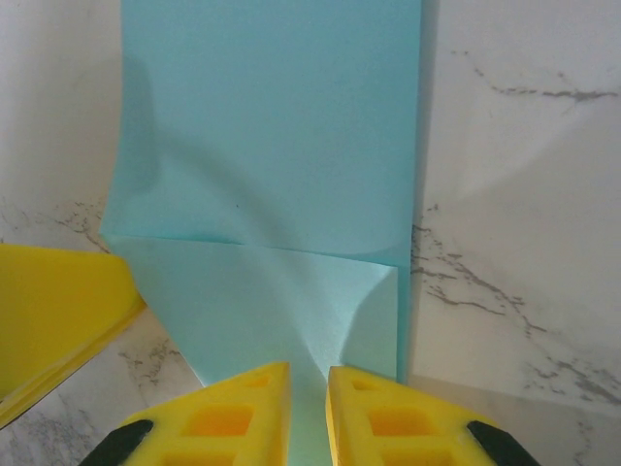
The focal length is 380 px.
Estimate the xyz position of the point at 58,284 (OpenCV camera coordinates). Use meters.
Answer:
(-0.057, 0.011, 0.086)

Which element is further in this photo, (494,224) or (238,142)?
(238,142)

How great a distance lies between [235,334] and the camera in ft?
0.348

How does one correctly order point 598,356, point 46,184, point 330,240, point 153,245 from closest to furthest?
point 598,356, point 330,240, point 153,245, point 46,184

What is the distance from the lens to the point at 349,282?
3.45 inches

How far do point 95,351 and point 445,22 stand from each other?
12.3 cm

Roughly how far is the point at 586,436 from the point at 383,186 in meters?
0.060

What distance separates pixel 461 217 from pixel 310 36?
54mm

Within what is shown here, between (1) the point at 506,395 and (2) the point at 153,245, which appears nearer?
(1) the point at 506,395

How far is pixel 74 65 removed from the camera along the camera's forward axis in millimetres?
137

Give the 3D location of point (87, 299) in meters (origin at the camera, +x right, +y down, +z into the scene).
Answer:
(-0.054, 0.015, 0.092)

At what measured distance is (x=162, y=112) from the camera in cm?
11.6

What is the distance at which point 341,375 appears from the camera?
0.269 ft

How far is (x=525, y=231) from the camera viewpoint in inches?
2.79

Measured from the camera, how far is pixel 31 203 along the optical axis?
0.159 m

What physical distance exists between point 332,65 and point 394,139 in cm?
2.3

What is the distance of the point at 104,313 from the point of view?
9.5 centimetres
